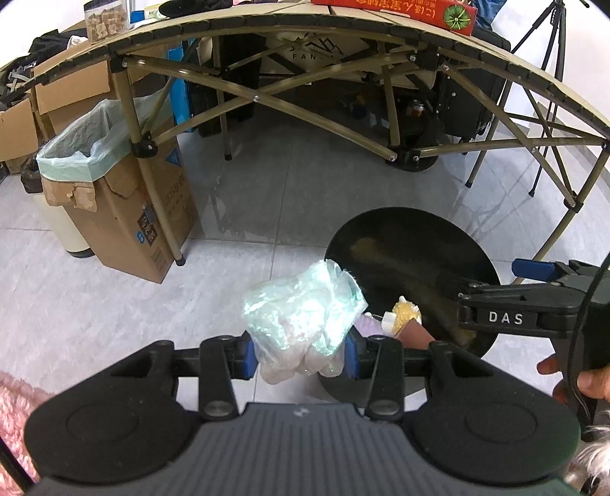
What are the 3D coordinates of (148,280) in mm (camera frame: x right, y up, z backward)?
(-357, -58, -587)

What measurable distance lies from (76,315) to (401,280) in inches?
28.33

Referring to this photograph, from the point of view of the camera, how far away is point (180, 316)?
0.540m

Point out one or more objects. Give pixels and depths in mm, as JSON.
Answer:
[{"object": "black bin", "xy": [450, 244], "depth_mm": 351}, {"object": "crumpled plastic bag", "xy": [301, 317], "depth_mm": 123}]

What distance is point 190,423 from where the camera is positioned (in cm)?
5.2

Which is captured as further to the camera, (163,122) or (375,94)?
(375,94)

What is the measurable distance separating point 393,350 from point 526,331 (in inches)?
4.32

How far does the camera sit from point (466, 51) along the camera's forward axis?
0.174 meters

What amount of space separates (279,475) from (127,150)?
48.2cm

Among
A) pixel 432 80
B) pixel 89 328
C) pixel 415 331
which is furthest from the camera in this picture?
pixel 432 80

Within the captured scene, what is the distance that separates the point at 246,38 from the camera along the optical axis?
0.610 meters

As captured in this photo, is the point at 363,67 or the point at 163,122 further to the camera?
the point at 163,122

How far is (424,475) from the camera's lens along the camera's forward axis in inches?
1.46

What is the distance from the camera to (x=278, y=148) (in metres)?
0.916

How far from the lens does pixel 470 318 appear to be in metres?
0.155

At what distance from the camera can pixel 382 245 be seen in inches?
15.74

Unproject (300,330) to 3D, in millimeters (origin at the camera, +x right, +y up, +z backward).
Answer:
(-1, -32, -120)

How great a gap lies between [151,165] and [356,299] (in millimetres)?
475
